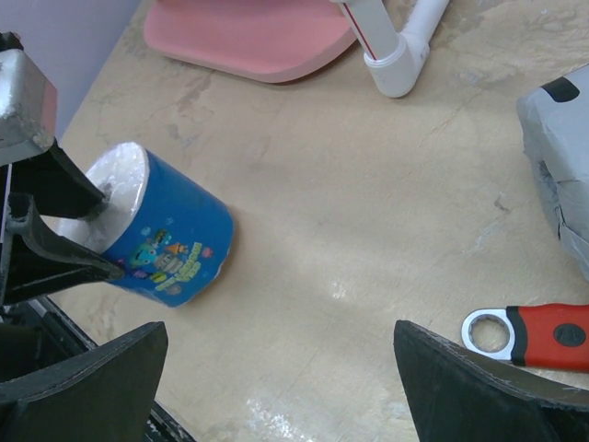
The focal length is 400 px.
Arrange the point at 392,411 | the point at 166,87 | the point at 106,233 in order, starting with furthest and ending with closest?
the point at 166,87
the point at 106,233
the point at 392,411

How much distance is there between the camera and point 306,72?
0.393 metres

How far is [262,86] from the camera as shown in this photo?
44.5cm

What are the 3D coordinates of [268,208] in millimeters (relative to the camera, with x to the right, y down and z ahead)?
(-25, -12, 375)

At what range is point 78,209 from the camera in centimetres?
29.5

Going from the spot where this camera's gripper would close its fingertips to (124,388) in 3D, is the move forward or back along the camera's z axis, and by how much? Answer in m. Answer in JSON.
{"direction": "back", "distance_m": 0.043}

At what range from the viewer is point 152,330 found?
126mm

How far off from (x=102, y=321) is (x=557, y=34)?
496mm

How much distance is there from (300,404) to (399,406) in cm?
7.3

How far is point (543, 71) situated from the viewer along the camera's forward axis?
29.3cm

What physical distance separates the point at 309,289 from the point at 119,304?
0.235 meters

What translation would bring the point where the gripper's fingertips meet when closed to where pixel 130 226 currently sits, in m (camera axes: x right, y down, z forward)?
(-0.109, -0.034, 0.131)

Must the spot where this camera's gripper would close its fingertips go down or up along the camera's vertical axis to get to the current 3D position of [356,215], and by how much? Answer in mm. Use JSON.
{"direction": "up", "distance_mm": 43}

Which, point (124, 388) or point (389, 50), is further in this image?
point (389, 50)

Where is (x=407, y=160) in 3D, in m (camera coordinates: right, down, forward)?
(0.089, -0.048, 0.321)

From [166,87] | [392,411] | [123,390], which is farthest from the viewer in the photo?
[166,87]

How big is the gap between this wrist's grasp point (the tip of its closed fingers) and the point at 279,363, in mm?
180

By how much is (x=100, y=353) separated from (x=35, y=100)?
130 mm

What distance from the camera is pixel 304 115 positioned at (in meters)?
0.397

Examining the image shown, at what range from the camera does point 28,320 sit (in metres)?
0.487

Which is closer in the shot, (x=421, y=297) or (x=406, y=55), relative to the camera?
(x=421, y=297)

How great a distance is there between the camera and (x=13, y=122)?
160 mm

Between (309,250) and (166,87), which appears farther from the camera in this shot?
(166,87)

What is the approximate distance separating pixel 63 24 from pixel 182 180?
0.524 m

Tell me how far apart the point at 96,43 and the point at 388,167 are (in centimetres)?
61.8

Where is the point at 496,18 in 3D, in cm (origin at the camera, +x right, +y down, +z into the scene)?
(16.5, -16.5, 32.9)

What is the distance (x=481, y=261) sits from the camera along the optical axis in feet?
0.870
